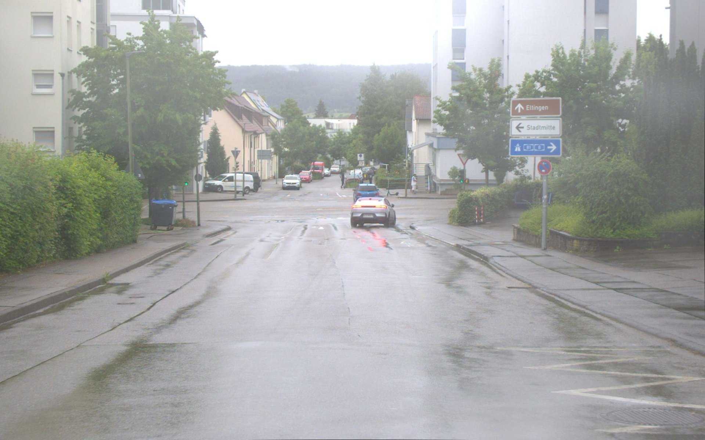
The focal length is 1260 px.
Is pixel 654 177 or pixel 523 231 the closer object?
pixel 654 177

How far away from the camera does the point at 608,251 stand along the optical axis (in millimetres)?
31207

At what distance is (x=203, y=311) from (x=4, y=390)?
7720mm

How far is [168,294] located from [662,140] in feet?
54.8

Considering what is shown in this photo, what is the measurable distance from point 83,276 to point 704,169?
54.3ft

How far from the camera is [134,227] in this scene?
3742 centimetres

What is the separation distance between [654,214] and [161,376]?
22438mm

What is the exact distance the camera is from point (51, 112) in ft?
197

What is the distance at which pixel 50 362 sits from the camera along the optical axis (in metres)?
12.2

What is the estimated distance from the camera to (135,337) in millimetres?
14591

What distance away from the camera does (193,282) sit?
23.9 m

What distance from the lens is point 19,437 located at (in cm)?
830

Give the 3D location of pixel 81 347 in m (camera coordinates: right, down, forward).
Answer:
(-2.91, 1.42, 13.60)

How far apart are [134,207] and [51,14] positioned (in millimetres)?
25546

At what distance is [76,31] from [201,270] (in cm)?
3591

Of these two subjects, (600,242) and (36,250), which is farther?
(600,242)

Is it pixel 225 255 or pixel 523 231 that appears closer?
pixel 225 255

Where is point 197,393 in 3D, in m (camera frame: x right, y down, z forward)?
(-1.23, 1.43, 10.14)

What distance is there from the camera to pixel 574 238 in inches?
1317

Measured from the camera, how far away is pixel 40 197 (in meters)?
25.1

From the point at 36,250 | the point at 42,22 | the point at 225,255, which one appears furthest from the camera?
the point at 42,22

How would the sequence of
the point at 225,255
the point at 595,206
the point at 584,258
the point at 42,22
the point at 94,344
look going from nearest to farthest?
the point at 94,344 → the point at 584,258 → the point at 225,255 → the point at 595,206 → the point at 42,22

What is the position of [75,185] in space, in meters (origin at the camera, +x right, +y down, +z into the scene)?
(-6.41, -0.70, 29.37)
